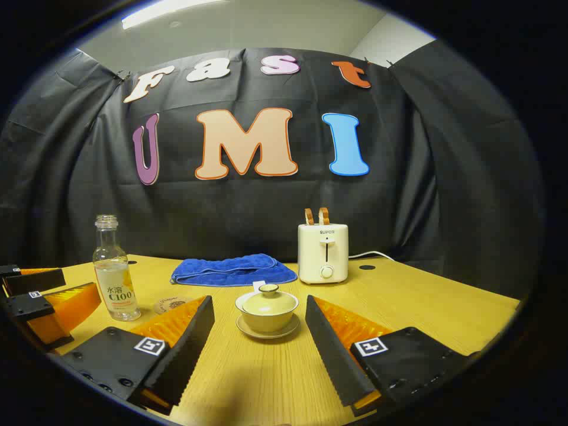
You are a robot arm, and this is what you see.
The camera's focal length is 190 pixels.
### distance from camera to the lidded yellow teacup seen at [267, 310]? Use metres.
0.212 metres

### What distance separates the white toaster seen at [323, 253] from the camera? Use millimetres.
443 millimetres

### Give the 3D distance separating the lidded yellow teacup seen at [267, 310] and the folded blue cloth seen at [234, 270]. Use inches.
12.5 inches

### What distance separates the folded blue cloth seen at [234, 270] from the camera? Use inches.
19.8 inches

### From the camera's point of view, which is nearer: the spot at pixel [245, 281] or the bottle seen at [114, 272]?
The bottle seen at [114, 272]

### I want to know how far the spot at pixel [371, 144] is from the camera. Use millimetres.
737 millimetres

